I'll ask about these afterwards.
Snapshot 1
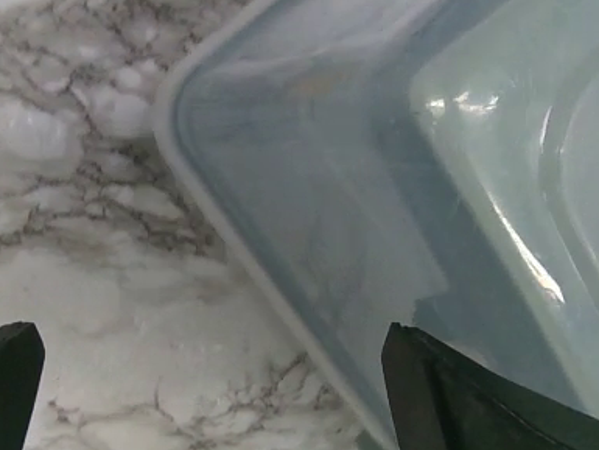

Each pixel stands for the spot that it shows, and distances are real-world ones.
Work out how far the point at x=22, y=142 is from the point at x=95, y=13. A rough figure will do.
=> Around 3 inches
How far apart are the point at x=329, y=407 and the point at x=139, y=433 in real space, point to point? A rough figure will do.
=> Around 4 inches
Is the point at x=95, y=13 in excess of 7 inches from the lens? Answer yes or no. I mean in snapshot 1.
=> Yes
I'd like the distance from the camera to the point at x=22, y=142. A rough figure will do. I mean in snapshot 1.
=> Around 11 inches
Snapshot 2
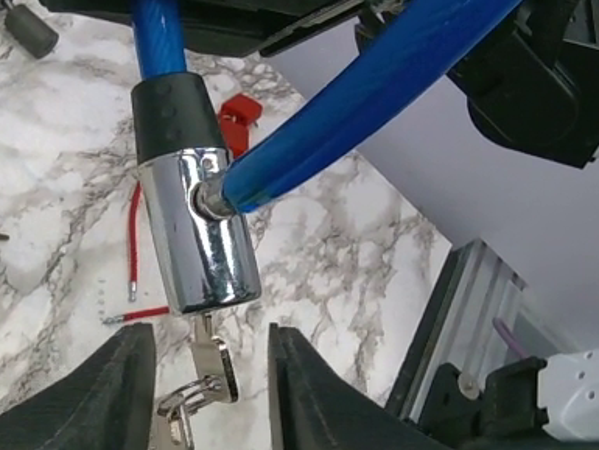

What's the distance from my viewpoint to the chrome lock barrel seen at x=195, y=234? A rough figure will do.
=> Around 6 inches
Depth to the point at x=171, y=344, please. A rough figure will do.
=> Around 19 inches
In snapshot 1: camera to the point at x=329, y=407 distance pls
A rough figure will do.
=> Around 14 inches
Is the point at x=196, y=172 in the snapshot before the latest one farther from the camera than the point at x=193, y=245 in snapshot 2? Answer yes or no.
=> Yes
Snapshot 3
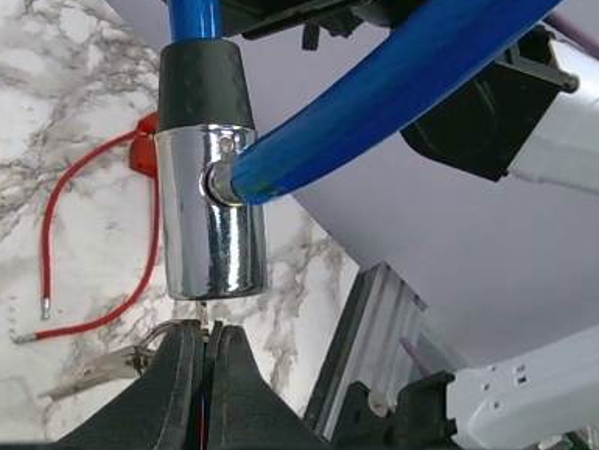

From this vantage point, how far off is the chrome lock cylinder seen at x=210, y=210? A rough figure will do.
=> Around 5 inches
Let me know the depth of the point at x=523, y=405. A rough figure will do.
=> Around 18 inches
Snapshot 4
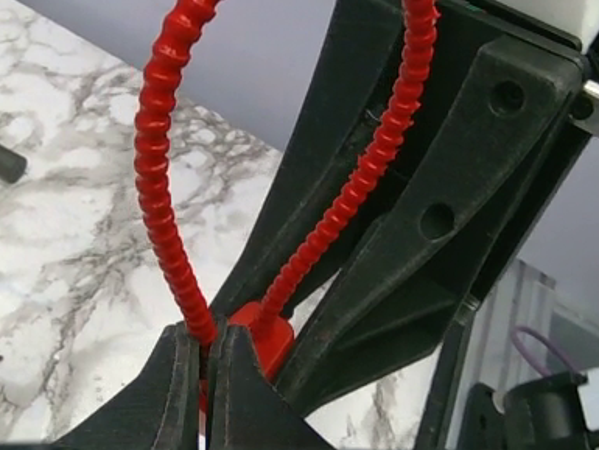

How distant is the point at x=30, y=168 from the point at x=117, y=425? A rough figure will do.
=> Around 23 inches
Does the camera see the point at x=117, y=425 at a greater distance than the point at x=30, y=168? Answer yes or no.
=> No
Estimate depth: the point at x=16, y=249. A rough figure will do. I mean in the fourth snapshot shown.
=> Around 21 inches
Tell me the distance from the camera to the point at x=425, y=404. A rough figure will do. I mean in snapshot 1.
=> Around 5 inches
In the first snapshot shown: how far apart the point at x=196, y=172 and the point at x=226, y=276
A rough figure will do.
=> Around 2 inches
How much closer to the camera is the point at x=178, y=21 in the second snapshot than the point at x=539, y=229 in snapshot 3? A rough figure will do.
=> 22 inches
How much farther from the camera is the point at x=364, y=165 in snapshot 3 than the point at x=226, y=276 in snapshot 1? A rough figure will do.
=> 17 inches
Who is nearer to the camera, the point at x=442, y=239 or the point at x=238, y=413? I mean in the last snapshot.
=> The point at x=238, y=413
